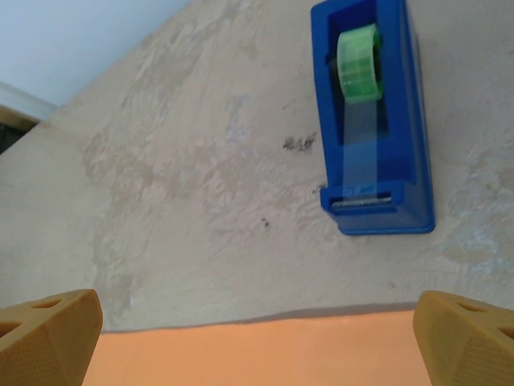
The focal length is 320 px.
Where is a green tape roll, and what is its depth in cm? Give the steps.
Position in the image: (357, 44)
Edge pixels: (356, 29), (361, 101)
Apparent size = sqrt((361 - 356)^2 + (101 - 29)^2) = 72 px
Physical size: about 4.0 cm
Depth = focal length * physical size / apparent size = 320 * 4.0 / 72 = 17.8 cm
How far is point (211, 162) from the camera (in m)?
0.325
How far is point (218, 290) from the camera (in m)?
0.282
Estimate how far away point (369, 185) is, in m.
0.164
